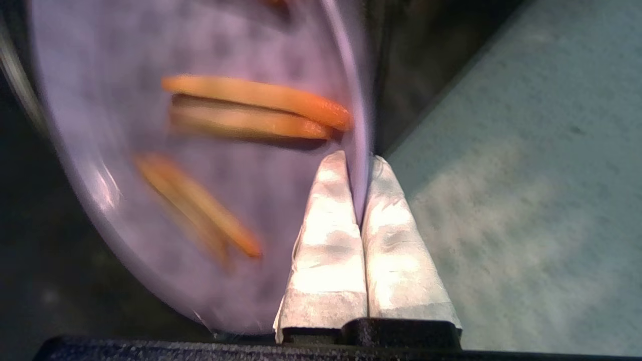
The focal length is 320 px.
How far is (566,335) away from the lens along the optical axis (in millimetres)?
168

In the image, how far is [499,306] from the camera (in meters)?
0.182

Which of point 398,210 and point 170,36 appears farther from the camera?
point 170,36

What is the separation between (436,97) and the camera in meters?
0.164

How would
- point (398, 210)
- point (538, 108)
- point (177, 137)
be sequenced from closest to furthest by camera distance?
point (398, 210)
point (538, 108)
point (177, 137)

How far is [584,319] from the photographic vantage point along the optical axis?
0.528 feet

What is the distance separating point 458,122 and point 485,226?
59 millimetres

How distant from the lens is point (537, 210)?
0.513ft

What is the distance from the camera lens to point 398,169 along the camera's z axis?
7.35 inches

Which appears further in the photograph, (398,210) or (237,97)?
(237,97)

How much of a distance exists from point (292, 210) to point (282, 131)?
0.039 metres

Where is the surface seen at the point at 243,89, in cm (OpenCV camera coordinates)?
(-3.8, -4.3, 15.3)

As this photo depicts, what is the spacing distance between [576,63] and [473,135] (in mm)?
48

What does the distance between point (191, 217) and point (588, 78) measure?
203 mm

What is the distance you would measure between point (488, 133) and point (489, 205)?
3.9 centimetres

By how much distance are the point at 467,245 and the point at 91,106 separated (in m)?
0.229

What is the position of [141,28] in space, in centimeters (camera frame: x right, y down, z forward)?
(-9.6, -8.0, 16.9)

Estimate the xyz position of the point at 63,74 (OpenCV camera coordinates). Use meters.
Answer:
(-0.142, -0.059, 0.176)

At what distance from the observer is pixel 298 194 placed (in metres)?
0.154

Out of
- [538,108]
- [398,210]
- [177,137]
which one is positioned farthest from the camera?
[177,137]

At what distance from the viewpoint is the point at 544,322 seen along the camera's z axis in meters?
0.171

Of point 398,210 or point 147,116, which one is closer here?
point 398,210

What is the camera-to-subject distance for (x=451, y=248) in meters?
0.188
